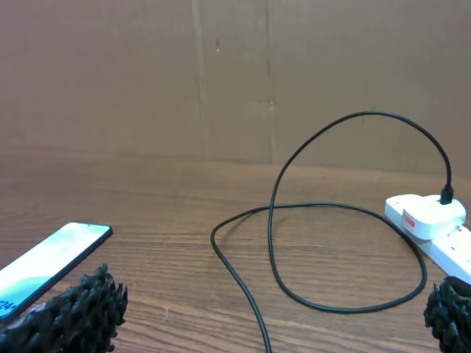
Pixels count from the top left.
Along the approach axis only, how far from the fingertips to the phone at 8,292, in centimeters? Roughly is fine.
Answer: That'd be 18 cm.
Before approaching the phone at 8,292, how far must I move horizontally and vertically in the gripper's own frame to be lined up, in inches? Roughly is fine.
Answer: Go 12 in left and 7 in down.
